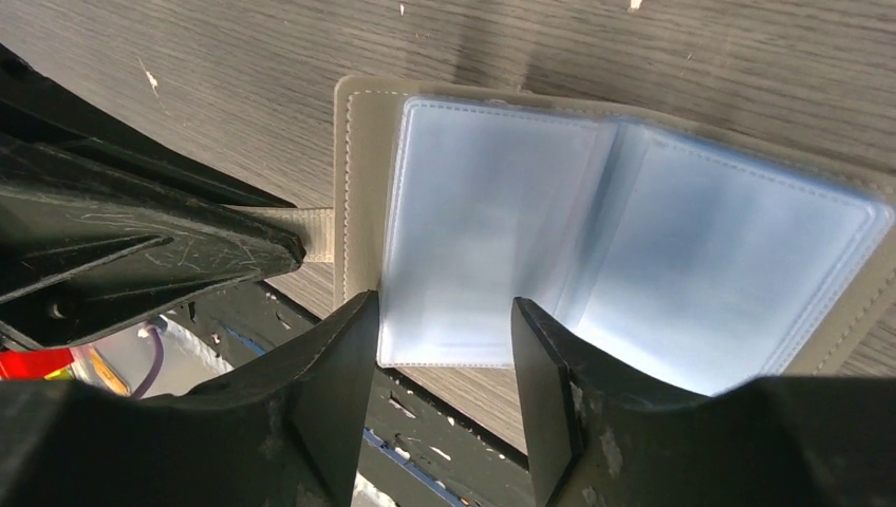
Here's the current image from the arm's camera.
[request] How far sideways must you move the gripper to be aligned with the card holder at [689, 250]?
A: left: 7.0 cm B: right: 7.0 cm
[reply] B
